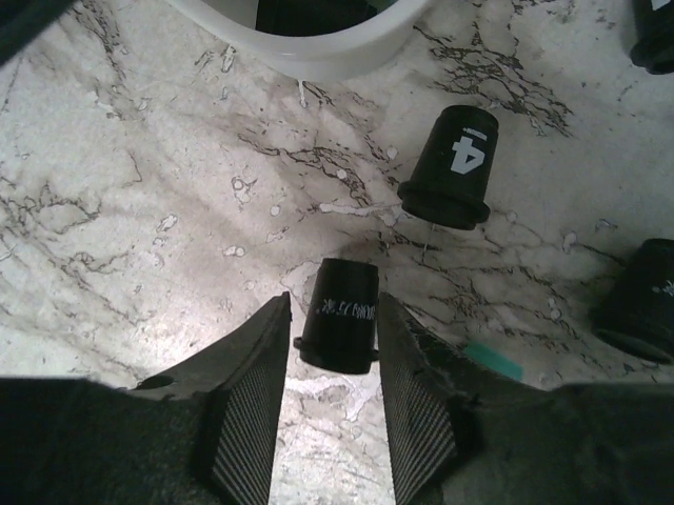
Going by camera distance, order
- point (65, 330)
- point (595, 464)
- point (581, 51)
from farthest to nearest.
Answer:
point (65, 330) → point (581, 51) → point (595, 464)

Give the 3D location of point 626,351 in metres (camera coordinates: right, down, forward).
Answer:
(0.121, 0.041, 0.173)

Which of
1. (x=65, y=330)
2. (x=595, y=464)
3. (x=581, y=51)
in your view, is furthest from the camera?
(x=65, y=330)

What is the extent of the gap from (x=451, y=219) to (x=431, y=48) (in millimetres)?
77

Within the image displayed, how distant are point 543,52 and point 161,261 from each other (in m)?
0.194

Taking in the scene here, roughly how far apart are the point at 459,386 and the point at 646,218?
0.519 ft

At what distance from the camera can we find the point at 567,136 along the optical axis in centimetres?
17.6

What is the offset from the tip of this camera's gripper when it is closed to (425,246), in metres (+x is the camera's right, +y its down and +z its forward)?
(0.044, -0.022, 0.036)

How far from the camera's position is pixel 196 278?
194 mm

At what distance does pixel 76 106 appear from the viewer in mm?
191

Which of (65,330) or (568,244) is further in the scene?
(65,330)

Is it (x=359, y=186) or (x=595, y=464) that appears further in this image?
(x=359, y=186)

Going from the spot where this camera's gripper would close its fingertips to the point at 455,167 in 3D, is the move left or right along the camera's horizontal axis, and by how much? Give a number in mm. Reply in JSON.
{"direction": "right", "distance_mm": 48}

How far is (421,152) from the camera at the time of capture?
166mm

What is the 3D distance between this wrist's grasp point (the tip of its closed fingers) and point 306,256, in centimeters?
4.5

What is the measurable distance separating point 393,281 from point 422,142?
0.063 metres

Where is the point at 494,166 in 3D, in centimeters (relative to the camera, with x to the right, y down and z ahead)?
(6.7, -3.8, 17.9)

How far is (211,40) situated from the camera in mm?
184

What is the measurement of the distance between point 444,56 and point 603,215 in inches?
3.82

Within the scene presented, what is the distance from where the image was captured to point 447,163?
0.152m

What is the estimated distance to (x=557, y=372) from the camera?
0.605 feet

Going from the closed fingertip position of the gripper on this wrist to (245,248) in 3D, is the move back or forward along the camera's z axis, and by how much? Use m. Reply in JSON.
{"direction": "forward", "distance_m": 0.042}

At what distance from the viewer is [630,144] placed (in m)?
0.174

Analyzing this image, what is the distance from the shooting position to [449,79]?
0.582 ft

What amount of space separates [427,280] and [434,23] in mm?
111

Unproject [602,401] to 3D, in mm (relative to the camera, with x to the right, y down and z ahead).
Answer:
(21, 12, 33)

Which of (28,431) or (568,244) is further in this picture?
(568,244)
